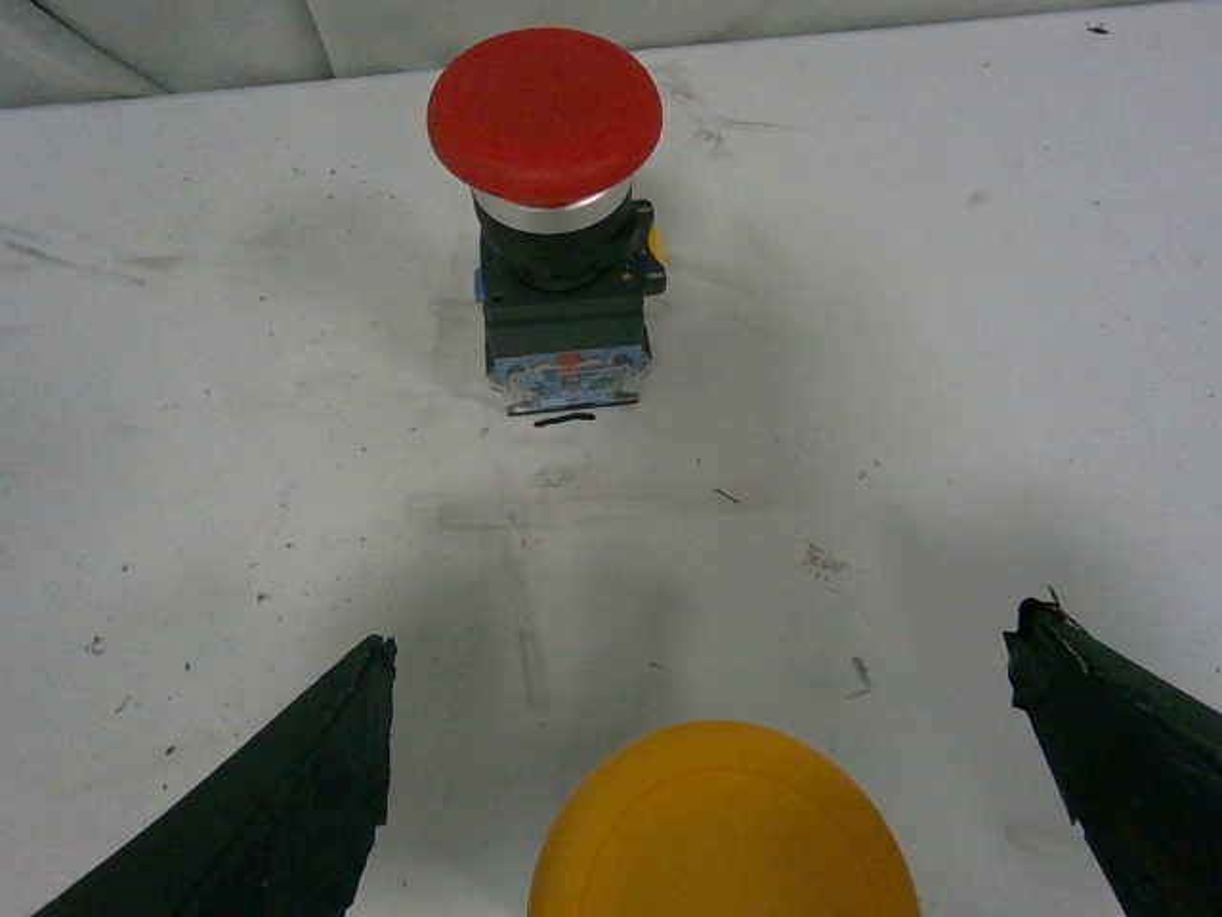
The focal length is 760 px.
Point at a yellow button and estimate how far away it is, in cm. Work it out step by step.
Location: (722, 820)
Edge pixels: (556, 818), (883, 818)
Size in pixels = 883 - 556 = 327 px
Actual size: about 3.3 cm
Distance = focal length * actual size / size in pixels = 760 * 3.3 / 327 = 7.7 cm
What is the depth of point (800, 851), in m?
0.073
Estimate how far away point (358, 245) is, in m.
0.204
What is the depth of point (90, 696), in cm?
15.3
